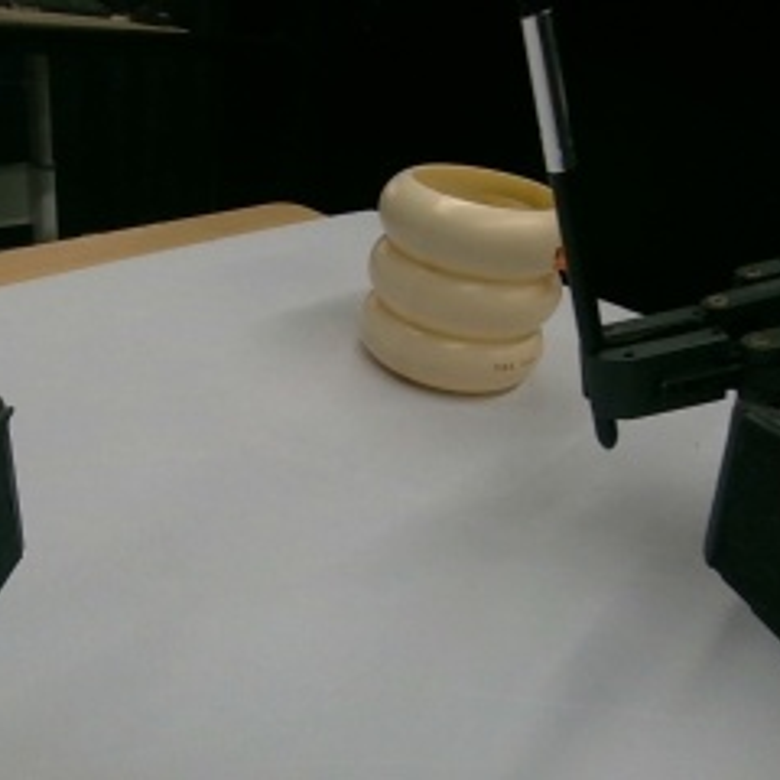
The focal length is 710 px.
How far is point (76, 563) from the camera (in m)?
0.244
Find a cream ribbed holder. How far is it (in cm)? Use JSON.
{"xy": [463, 297], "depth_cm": 34.1}
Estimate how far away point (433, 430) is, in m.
0.345
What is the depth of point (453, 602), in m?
0.250
